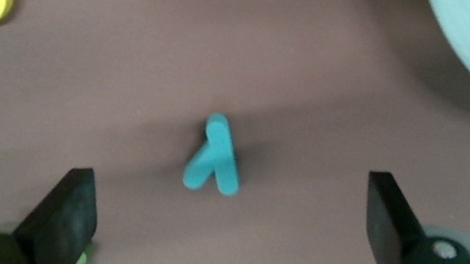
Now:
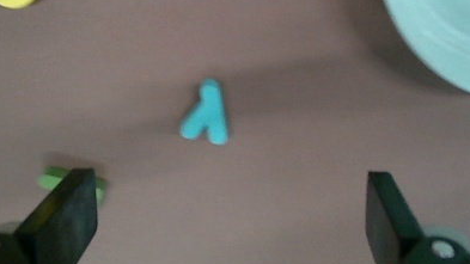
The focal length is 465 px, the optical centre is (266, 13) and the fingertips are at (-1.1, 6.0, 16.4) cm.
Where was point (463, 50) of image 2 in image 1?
out of view
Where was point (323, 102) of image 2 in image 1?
[359, 142]
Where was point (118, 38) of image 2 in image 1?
[105, 67]
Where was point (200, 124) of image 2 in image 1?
[207, 170]
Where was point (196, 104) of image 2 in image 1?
[201, 145]
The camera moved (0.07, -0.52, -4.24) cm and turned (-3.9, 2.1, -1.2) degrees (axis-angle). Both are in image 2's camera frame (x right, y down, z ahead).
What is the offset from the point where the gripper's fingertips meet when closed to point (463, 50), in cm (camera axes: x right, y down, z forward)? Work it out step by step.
Match in image 1: out of view, so can't triangulate
Depth by eye: about 23.9 cm
Right of the camera = (x - centre x) * depth / focal length = (463 - 266) * 23.9 / 465 = 10.1 cm
Down from the camera = (y - centre y) * depth / focal length = (50 - 13) * 23.9 / 465 = 1.9 cm
From the fingertips = (right, down, depth) - fingertips = (10.1, 1.9, 23.9) - (-1.1, 6.0, 16.4) = (11.2, -4.1, 7.5) cm
Between the fingers? no
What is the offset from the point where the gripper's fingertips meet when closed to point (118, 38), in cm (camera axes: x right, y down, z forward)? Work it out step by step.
Match in image 1: (105, 67)
Lens distortion: small
Corrected for the turn = (105, 67) rotated by (3.9, -2.1, 1.2) degrees = (86, 32)
Disparity in x = 86 - 118 = -32 px
Pixels from centre = 86 - 266 = -180 px
Depth = (focal length * move right - pixels from centre * move ahead) / disparity = (465 * 0.07 - (-180) * (-4.24)) / (-32) = (32.55 - 763.2) / (-32) = -730.65 / (-32) = 22.8 cm
Right of the camera = (x - centre x) * depth / focal length = (118 - 266) * 22.8 / 465 = -7.3 cm
Down from the camera = (y - centre y) * depth / focal length = (38 - 13) * 22.8 / 465 = 1.2 cm
From the fingertips = (right, down, depth) - fingertips = (-7.3, 1.2, 22.8) - (-1.1, 6.0, 16.4) = (-6.2, -4.8, 6.4) cm
Between the fingers? no
